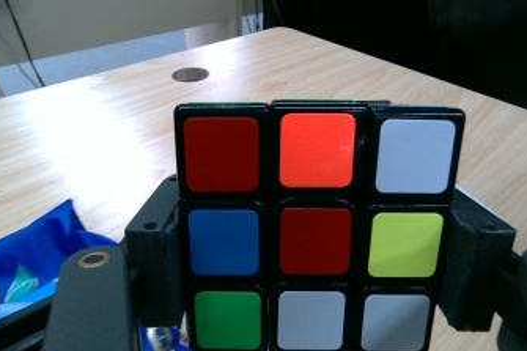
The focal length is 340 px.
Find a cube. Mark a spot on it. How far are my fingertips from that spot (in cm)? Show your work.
Where the fingertips would meet: pixel (296, 194), depth ≈ 11.2 cm
Cube: pixel (318, 236), depth ≈ 7.6 cm
Forward = object depth − fingertip depth = 7.6 − 11.2 = -3.6 cm
Right of the fingertips ≈ 0.2 cm
Down from the fingertips ≈ 0.9 cm
Straight-line distance = √(forward² + right² + down²) = √((-3.6)² + 0.2² + 0.9²) = 3.7 cm
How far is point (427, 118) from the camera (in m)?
0.071
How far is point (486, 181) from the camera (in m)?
0.296
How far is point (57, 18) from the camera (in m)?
1.308
